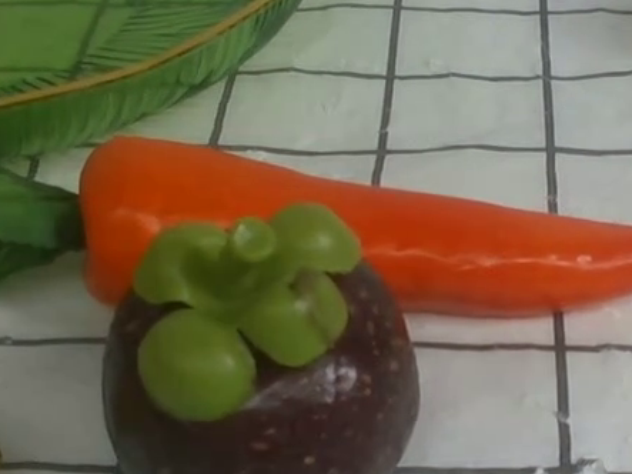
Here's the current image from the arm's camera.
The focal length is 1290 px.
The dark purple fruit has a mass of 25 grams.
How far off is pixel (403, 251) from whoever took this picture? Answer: ~31.4 cm
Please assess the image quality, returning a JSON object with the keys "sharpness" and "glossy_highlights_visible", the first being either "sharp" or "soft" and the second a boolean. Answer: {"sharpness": "soft", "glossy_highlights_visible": true}
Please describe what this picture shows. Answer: The picture shows a dark purple mangosteen with a green cap in front of an orange, carrot-shaped item on a white surface with a dark grid pattern, with part of a green leaf-patterned dish at the upper left.
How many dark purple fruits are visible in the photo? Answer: There is one dark purple fruit visible.
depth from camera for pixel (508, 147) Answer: ~38.4 cm
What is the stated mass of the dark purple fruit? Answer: 25 grams
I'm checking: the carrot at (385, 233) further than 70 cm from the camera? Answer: no
